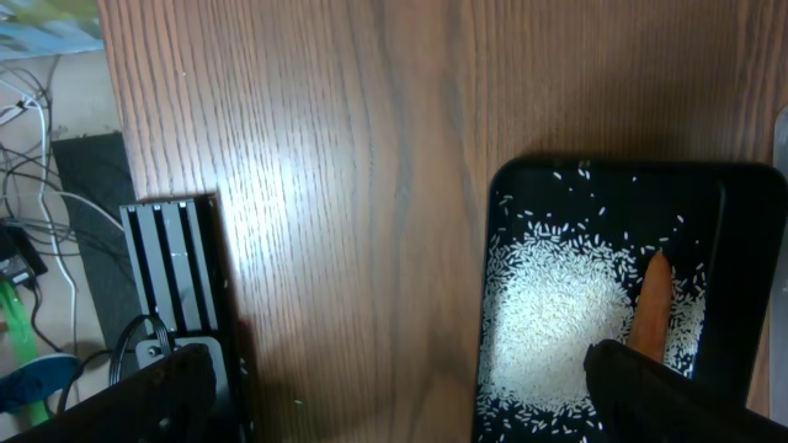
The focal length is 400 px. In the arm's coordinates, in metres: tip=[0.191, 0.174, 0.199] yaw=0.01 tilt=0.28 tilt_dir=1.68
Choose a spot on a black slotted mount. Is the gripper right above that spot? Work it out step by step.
Black slotted mount: pixel (185, 265)
Where the gripper would land: (404, 216)
Error right in the picture ≈ -0.166 m
Error up in the picture ≈ -0.037 m
Picture right, in the arm's axes = (cos(yaw), sin(yaw)) = (cos(0.01), sin(0.01)) = (1.000, 0.010)
Picture up, in the arm's axes = (-sin(yaw), cos(yaw)) = (-0.010, 1.000)
Move = error right × picture right + error up × picture up = -0.166 × (1.000, 0.010) + (-0.037) × (-0.010, 1.000) = (-0.166, -0.039) m
Goal = tip + move = (0.191, 0.174) + (-0.166, -0.039) = (0.025, 0.135) m
Length of the move = √((-0.166)² + (-0.039)²) = 0.171 m
Lined up (within 0.02 m)? 0.171 ≥ 0.02, so no
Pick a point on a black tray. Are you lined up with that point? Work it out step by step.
Black tray: pixel (745, 246)
Where the gripper would land: (404, 216)
Error right in the picture ≈ 0.237 m
Error up in the picture ≈ -0.014 m
Picture right, in the arm's axes = (cos(yaw), sin(yaw)) = (cos(0.01), sin(0.01)) = (1.000, 0.010)
Picture up, in the arm's axes = (-sin(yaw), cos(yaw)) = (-0.010, 1.000)
Move = error right × picture right + error up × picture up = 0.237 × (1.000, 0.010) + (-0.014) × (-0.010, 1.000) = (0.237, -0.012) m
Goal = tip + move = (0.191, 0.174) + (0.237, -0.012) = (0.428, 0.162) m
Length of the move = √(0.237² + (-0.012)²) = 0.237 m
Lined up (within 0.02 m)? 0.237 ≥ 0.02, so no
